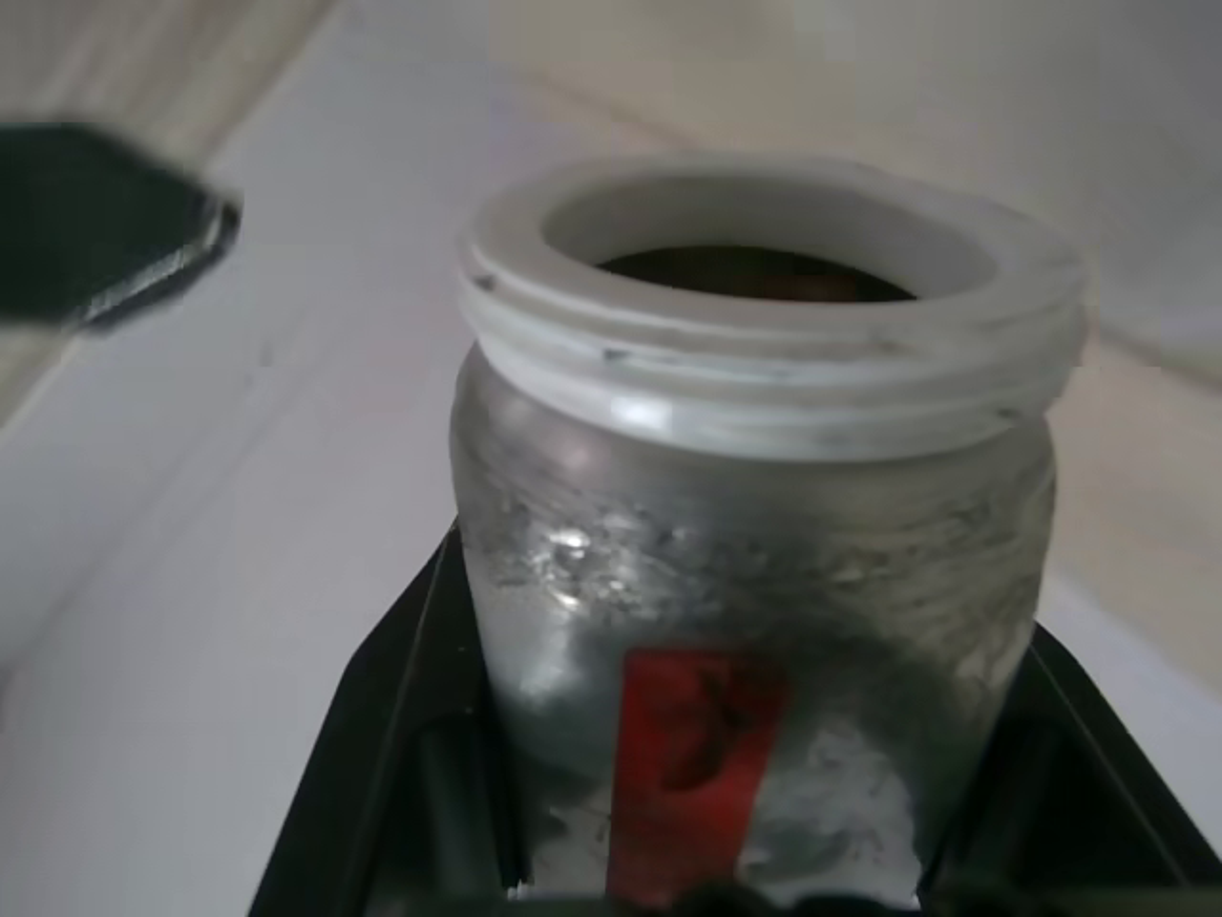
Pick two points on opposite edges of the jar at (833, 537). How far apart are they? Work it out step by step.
Physical size ~ 4.7 cm
Endpoints: (459, 514), (1044, 550)
Size in pixels = sqrt((1044 - 459)**2 + (550 - 514)**2) = 586 px
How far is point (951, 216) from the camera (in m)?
0.062
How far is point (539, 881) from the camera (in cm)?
6.8
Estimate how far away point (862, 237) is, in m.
0.065
